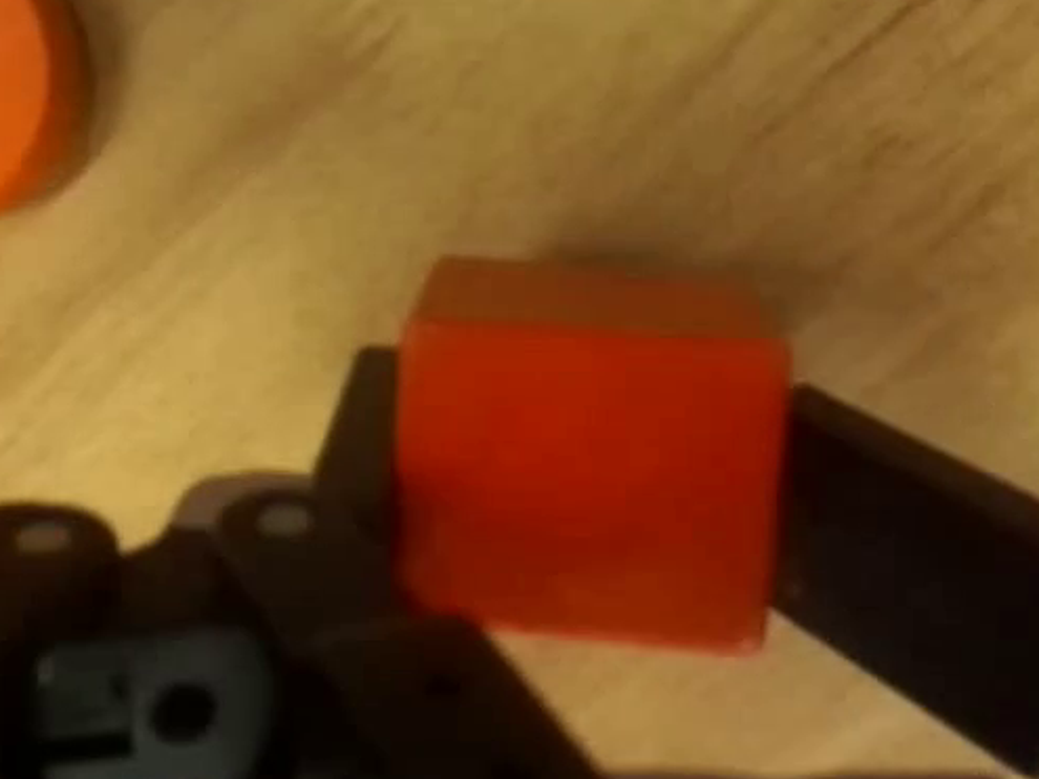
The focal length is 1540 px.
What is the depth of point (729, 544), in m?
0.135
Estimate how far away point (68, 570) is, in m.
0.115
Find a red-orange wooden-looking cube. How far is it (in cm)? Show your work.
Location: (595, 500)
Opposite edges: (395, 435), (781, 473)
Size in the image = sqrt((781 - 395)^2 + (473 - 435)^2) = 388 px
True size ≈ 3.4 cm
Depth = focal length * true size / size in the image = 1540 * 3.4 / 388 = 13.5 cm
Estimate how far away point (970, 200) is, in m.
0.168
